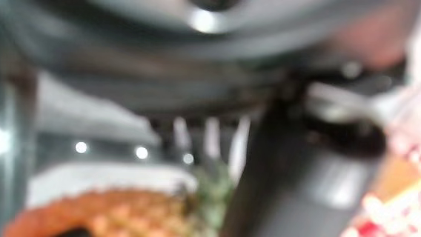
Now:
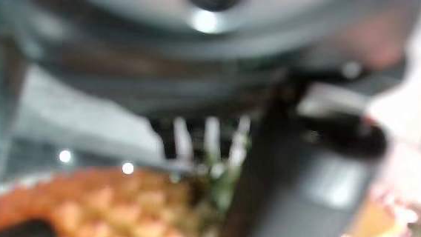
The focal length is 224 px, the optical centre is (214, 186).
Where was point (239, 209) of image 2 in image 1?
on the gripper
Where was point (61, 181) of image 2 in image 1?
moved
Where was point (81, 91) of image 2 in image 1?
on the gripper
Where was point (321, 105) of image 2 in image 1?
moved
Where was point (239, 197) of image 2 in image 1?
on the gripper
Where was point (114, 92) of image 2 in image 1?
on the gripper
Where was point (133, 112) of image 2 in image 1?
on the gripper
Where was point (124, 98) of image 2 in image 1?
on the gripper
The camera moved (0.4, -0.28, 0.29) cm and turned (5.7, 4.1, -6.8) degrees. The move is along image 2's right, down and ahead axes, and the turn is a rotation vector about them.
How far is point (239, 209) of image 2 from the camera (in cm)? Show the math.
Same point in image 1: it moves with the camera, so can't triangulate
Depth by eye ≈ 6.6 cm
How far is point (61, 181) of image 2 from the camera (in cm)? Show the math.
Same point in image 1: it moved, so can't triangulate
Depth by eye ≈ 10.6 cm
